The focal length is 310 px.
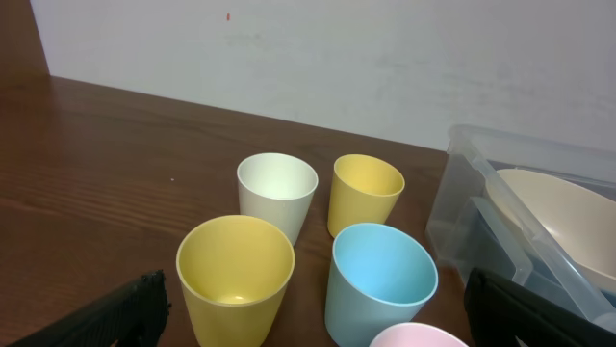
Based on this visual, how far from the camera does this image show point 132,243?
0.997 feet

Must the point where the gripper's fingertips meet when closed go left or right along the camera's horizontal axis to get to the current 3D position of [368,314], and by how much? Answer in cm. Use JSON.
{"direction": "right", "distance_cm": 4.0}

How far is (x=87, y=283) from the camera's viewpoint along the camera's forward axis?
26.0 centimetres

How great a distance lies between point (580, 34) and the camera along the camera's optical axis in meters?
0.472

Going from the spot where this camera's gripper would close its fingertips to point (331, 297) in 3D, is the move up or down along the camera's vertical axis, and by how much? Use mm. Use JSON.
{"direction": "down", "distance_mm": 61}

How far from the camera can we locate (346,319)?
0.228 m

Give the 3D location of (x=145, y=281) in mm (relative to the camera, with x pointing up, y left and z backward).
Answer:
(-29, 44, -84)

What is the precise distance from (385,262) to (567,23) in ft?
1.592

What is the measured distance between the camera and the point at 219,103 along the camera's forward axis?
0.596m

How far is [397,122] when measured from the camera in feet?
1.890

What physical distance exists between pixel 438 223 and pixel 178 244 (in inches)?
11.48

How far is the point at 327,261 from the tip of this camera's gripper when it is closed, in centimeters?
24.0

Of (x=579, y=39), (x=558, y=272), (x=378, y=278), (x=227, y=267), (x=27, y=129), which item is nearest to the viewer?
(x=558, y=272)

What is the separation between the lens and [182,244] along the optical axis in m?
0.207

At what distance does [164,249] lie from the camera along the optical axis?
30.5cm

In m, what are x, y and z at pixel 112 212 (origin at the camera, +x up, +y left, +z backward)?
(-0.041, 0.213, -0.333)

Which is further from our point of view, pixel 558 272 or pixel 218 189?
pixel 218 189

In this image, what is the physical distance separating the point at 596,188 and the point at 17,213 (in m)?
0.637

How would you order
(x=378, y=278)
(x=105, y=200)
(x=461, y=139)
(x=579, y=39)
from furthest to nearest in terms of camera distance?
(x=579, y=39), (x=105, y=200), (x=461, y=139), (x=378, y=278)

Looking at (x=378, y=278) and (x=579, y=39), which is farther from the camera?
(x=579, y=39)

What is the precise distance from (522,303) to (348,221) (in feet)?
0.852

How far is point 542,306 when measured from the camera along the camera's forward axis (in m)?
0.062

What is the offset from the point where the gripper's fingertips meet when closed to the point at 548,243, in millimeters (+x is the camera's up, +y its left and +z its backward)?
(-7, -143, -89)

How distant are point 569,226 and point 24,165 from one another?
644 millimetres

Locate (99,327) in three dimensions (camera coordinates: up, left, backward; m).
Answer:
(-0.032, 0.045, -0.066)

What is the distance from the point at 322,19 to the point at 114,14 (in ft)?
1.179

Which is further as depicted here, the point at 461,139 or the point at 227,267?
the point at 461,139
